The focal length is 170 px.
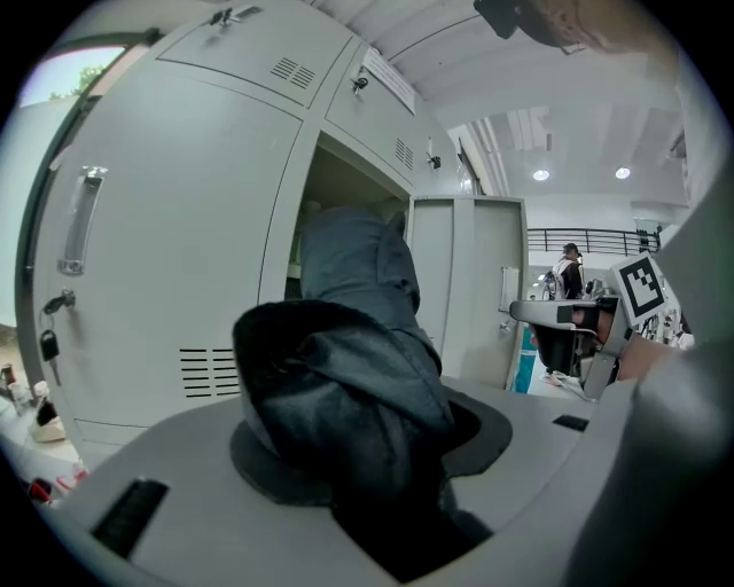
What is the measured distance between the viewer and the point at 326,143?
21.9 centimetres

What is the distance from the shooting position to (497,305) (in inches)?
11.84

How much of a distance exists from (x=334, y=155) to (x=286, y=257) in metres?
0.197

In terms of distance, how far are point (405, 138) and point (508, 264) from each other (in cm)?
38.1

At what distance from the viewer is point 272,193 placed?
6.86 inches

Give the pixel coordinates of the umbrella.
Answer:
(349,366)

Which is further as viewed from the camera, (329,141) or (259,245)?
(329,141)

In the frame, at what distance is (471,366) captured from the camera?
0.311m

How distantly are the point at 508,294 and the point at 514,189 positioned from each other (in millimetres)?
6824

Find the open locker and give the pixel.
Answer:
[335,208]

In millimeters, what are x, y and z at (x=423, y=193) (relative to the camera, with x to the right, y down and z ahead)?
(144, -261, 404)

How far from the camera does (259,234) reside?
0.172 m

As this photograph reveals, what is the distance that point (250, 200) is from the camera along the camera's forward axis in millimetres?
159

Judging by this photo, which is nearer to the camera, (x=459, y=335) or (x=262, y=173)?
(x=262, y=173)

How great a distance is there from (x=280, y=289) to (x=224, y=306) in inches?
2.62

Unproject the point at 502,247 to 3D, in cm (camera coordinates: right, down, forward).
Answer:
(27.8, -9.6, 30.0)

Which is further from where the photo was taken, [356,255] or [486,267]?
[486,267]

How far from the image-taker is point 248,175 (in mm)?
151

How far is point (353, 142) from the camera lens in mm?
241
